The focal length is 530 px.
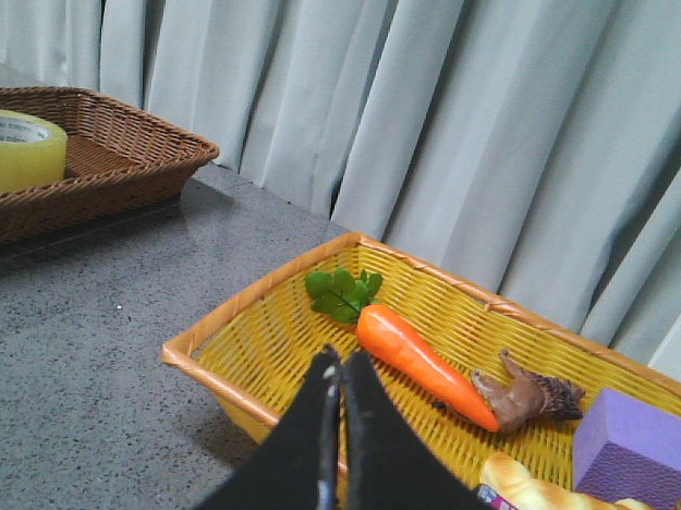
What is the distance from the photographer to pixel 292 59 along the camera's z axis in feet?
2.197

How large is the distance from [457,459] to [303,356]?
0.139m

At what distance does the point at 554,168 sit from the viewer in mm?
622

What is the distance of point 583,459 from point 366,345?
0.595 feet

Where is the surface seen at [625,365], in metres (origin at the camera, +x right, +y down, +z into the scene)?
(0.241, 0.093, 0.456)

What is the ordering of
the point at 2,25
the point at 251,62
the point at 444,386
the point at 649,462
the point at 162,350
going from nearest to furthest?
the point at 162,350
the point at 649,462
the point at 444,386
the point at 251,62
the point at 2,25

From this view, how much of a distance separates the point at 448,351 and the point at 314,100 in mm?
360

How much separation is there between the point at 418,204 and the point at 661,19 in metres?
0.323

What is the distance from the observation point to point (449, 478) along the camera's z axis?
6.9 centimetres

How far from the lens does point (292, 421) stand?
85 millimetres

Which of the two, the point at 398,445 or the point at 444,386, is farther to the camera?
the point at 444,386

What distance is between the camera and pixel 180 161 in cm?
57.7

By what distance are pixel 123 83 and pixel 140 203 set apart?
31.6 cm

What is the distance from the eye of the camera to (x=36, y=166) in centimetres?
51.7

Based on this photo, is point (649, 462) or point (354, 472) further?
point (649, 462)

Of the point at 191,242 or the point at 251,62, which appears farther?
the point at 251,62

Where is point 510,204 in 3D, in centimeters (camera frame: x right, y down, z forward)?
(20.5, -6.1, 64.3)

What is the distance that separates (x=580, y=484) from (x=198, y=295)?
33.9 centimetres

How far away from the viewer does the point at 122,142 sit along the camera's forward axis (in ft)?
2.252

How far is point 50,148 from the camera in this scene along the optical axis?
524mm

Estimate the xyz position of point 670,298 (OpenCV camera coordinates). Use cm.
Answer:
(37.8, 4.9, 61.6)

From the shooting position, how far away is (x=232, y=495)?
67mm

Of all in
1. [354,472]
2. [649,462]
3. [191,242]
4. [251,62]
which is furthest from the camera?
[251,62]
